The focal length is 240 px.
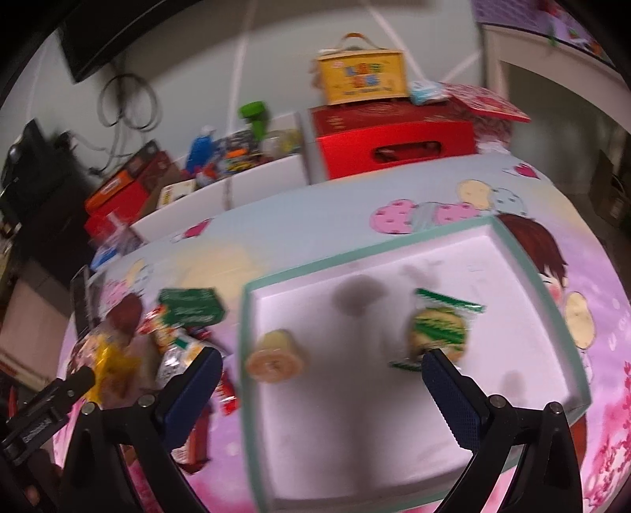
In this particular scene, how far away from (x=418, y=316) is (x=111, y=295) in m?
0.529

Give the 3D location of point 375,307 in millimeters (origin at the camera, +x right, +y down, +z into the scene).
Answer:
(53, 27, 227)

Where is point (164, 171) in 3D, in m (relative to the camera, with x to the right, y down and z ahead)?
(-0.464, -0.320, 0.565)

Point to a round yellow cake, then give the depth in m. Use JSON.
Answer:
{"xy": [273, 357], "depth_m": 0.183}

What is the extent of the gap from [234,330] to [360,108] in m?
0.525

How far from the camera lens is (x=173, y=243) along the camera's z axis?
37.9cm

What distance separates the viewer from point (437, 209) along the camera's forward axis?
11.03 inches

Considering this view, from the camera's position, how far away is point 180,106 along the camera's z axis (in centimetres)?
47.4

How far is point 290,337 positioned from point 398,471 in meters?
0.160

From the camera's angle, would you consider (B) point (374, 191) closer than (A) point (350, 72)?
Yes

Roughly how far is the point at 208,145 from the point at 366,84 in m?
0.433

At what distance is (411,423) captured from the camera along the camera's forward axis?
0.518 feet

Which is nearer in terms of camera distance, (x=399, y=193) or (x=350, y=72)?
(x=399, y=193)

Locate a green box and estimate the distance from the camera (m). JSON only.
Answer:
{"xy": [189, 306], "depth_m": 0.234}

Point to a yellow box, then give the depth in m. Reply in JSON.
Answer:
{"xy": [363, 77], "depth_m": 0.405}

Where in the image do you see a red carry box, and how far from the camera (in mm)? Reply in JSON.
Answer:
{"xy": [394, 137], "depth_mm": 382}

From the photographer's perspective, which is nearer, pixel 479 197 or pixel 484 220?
pixel 484 220

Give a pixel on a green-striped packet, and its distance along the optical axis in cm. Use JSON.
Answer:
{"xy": [441, 327], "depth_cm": 17.5}

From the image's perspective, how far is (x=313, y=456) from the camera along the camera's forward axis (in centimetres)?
16.1

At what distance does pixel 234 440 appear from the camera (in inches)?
7.13

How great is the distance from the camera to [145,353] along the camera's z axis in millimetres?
196

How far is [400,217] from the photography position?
11.30 inches
